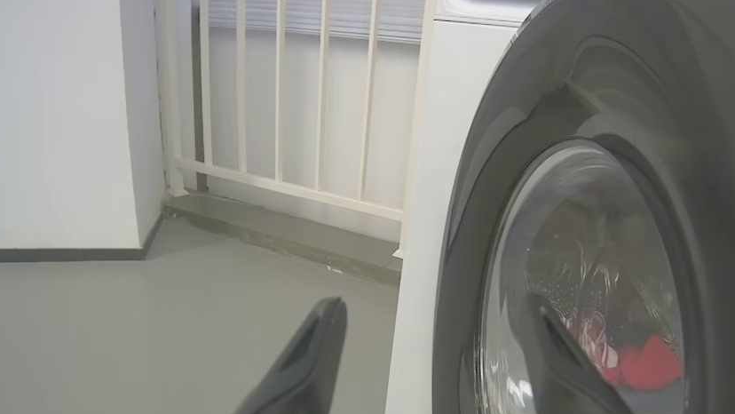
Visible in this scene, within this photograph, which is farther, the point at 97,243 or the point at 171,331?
the point at 97,243

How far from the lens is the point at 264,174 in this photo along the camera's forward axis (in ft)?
5.926

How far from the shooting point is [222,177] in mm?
1878

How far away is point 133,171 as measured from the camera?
1.656 metres

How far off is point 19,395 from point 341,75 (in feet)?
4.001

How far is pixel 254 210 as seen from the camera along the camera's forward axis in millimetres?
1931

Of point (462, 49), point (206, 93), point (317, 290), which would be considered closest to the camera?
point (462, 49)

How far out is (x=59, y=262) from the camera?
63.46 inches

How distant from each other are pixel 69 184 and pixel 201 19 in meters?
0.734

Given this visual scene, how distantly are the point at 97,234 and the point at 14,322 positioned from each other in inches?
18.75

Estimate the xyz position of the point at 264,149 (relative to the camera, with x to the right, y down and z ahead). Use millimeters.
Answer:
(-385, -211, 1777)

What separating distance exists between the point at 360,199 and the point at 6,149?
1.147m

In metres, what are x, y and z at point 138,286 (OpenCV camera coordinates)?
(-0.721, 0.259, 1.461)

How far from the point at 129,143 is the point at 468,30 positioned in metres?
1.439

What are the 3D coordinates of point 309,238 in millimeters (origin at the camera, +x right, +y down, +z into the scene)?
(-212, 125, 1683)

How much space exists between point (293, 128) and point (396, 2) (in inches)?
22.60

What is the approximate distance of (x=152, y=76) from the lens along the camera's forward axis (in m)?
1.763

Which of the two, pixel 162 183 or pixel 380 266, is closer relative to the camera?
pixel 380 266

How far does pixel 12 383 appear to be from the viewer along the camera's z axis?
0.984m

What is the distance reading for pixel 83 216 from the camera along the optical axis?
1640 millimetres

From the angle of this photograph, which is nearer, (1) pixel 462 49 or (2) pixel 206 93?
(1) pixel 462 49

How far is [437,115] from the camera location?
52.8 centimetres

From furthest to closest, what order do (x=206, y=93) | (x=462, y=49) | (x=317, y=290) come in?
(x=206, y=93)
(x=317, y=290)
(x=462, y=49)
